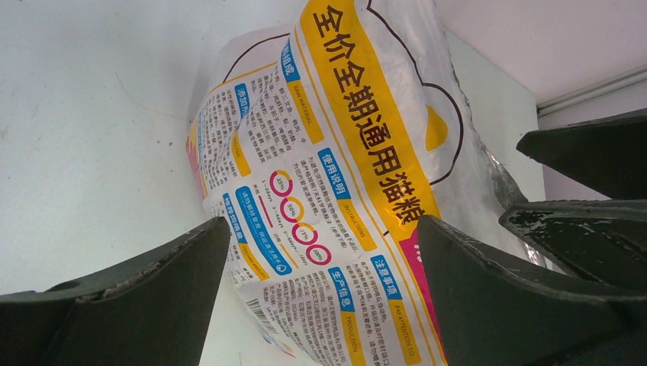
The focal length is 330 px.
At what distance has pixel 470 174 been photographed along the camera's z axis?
15.8 centimetres

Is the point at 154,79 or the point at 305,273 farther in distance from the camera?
the point at 154,79

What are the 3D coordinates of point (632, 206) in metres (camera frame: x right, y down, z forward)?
(0.110, 0.008, 0.117)

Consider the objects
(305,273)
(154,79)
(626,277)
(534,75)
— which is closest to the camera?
(626,277)

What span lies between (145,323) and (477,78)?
0.793 meters

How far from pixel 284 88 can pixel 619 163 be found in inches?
7.47

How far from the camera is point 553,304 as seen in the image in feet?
0.200

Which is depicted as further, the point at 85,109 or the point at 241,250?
the point at 85,109

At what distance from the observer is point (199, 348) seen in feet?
0.382

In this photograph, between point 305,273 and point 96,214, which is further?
point 96,214

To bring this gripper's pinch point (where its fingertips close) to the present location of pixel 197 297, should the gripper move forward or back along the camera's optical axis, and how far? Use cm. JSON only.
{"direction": "back", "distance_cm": 3.6}

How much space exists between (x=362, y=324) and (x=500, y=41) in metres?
0.751

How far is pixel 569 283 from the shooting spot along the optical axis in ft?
0.246

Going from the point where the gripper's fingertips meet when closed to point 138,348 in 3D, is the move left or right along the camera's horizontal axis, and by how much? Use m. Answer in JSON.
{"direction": "left", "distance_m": 0.044}

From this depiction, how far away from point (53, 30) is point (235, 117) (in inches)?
9.10

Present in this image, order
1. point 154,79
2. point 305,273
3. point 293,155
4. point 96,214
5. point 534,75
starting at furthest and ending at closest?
point 534,75 → point 154,79 → point 96,214 → point 305,273 → point 293,155

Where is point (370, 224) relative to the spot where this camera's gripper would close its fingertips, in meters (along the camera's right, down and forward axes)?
(0.026, 0.004, 0.032)

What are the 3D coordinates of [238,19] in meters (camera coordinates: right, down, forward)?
(-0.112, -0.210, 0.419)

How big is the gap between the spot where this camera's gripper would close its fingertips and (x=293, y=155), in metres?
0.058

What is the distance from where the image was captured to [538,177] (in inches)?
30.53

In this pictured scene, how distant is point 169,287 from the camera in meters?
0.093

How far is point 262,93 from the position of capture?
202mm

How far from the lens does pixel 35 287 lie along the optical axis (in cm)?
25.9

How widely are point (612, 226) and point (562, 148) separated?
0.085 meters

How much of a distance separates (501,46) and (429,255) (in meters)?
0.780

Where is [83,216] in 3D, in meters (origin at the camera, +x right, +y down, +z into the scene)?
(-0.213, 0.030, 0.286)

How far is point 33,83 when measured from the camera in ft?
0.946
